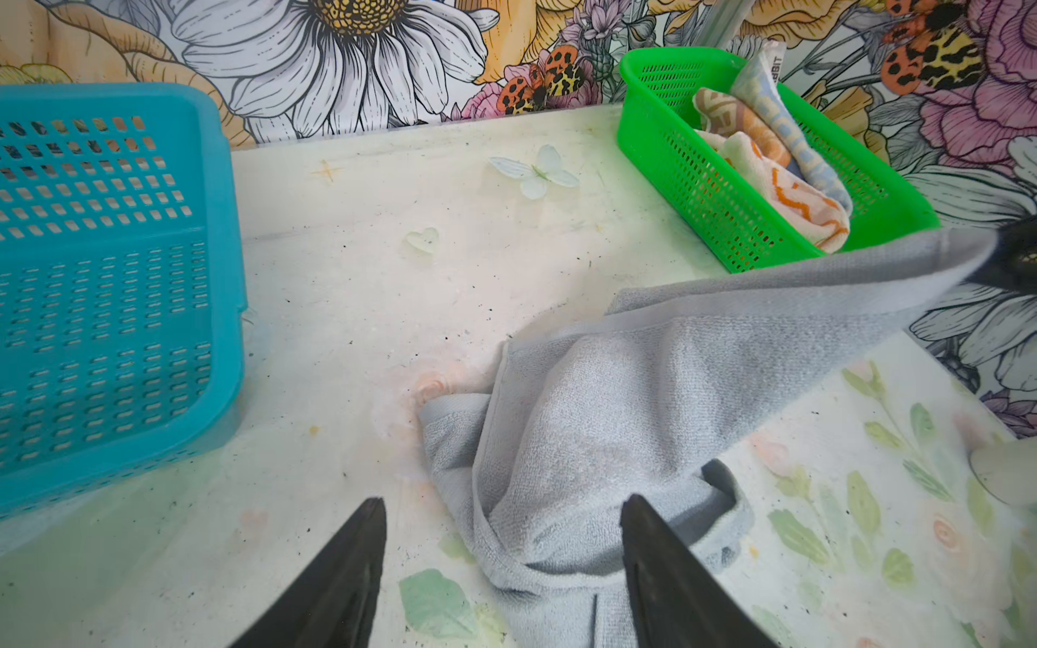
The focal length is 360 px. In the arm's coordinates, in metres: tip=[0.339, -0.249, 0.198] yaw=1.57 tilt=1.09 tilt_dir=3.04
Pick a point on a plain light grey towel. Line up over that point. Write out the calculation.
Plain light grey towel: pixel (624, 399)
Going straight down, the gripper lands at: (450, 562)
Gap right in the picture ≈ 0.101 m
Gap up in the picture ≈ 0.081 m
Picture right, in the arm's axes = (cos(yaw), sin(yaw)) = (cos(1.57), sin(1.57)) = (0.001, 1.000)
Picture up, in the arm's axes = (-sin(yaw), cos(yaw)) = (-1.000, 0.001)
Move = gap right * picture right + gap up * picture up = 0.101 * (0.001, 1.000) + 0.081 * (-1.000, 0.001) = (-0.081, 0.101) m
Goal = tip + move = (0.339, -0.249) + (-0.081, 0.101) = (0.258, -0.148) m
Length of the move = sqrt((-0.081)^2 + 0.101^2) = 0.129 m
Lined up to begin with (within 0.02 m)? 0.129 >= 0.02, so no
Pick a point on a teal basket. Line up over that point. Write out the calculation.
Teal basket: pixel (120, 239)
Going straight down, the gripper lands at: (450, 562)
Gap right in the picture ≈ -0.292 m
Gap up in the picture ≈ 0.212 m
Picture right, in the arm's axes = (cos(yaw), sin(yaw)) = (cos(1.57), sin(1.57)) = (0.001, 1.000)
Picture up, in the arm's axes = (-sin(yaw), cos(yaw)) = (-1.000, 0.001)
Move = gap right * picture right + gap up * picture up = -0.292 * (0.001, 1.000) + 0.212 * (-1.000, 0.001) = (-0.212, -0.292) m
Goal = tip + move = (0.339, -0.249) + (-0.212, -0.292) = (0.127, -0.541) m
Length of the move = sqrt((-0.212)^2 + (-0.292)^2) = 0.361 m
Lined up to begin with (within 0.02 m)? 0.361 >= 0.02, so no
